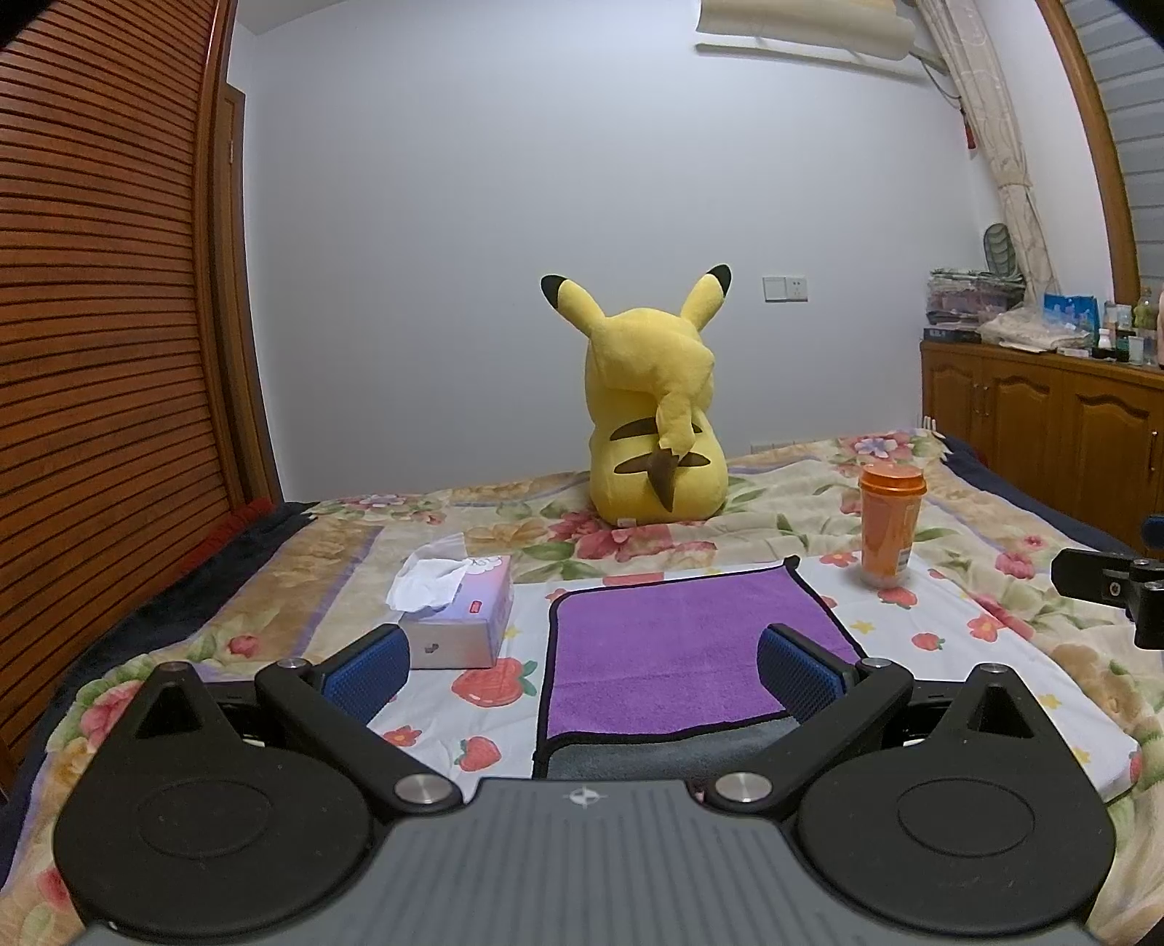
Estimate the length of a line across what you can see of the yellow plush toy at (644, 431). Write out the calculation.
Real span: about 36.2 cm
Opposite edges: (637, 308), (650, 523)
Apparent span = sqrt((650 - 637)^2 + (523 - 308)^2) = 215 px
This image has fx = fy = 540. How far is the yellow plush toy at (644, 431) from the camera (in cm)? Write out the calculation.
Distance from the camera = focal length * real span / apparent span = 540 * 36.2 / 215 = 90.9 cm
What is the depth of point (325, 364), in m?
1.811
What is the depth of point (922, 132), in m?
1.536
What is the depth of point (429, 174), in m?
1.619
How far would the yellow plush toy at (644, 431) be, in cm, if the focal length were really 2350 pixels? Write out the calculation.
Distance from the camera = focal length * real span / apparent span = 2350 * 36.2 / 215 = 395.7 cm
